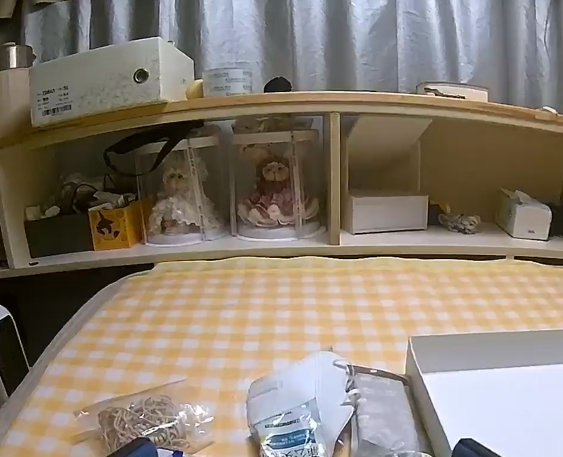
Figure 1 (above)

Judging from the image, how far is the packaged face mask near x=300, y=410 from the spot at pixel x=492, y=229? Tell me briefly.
About 76.2 cm.
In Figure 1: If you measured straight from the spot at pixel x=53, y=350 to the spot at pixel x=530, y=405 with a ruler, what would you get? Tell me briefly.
Estimated: 60.7 cm.
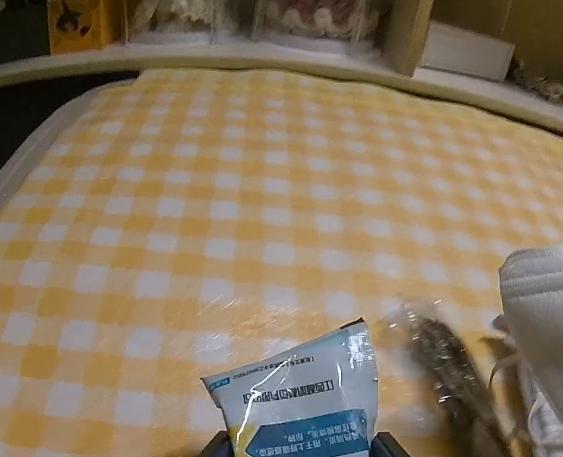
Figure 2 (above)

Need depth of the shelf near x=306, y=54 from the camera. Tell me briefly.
About 59.5 cm from the camera.
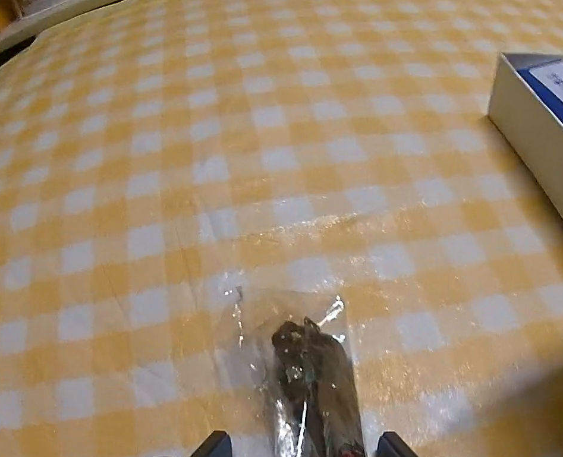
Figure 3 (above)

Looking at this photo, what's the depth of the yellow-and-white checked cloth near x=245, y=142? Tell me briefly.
26.7 cm or so.
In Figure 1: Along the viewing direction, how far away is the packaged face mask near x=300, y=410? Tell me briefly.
The depth is 38.7 cm.
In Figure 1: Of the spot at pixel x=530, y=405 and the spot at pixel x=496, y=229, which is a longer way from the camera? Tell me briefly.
I think the spot at pixel x=496, y=229.
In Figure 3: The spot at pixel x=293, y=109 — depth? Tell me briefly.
The depth is 28.5 cm.
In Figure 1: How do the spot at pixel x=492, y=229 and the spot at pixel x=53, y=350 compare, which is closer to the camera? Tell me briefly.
The spot at pixel x=53, y=350 is in front.
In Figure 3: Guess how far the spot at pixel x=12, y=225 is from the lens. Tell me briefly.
Roughly 24.2 cm.
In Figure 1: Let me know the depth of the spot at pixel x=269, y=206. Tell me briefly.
Roughly 89.7 cm.
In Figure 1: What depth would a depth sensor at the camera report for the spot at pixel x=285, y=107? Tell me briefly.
Its depth is about 77.1 cm.
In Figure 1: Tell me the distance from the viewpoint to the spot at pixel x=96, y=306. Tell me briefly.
67.0 cm.
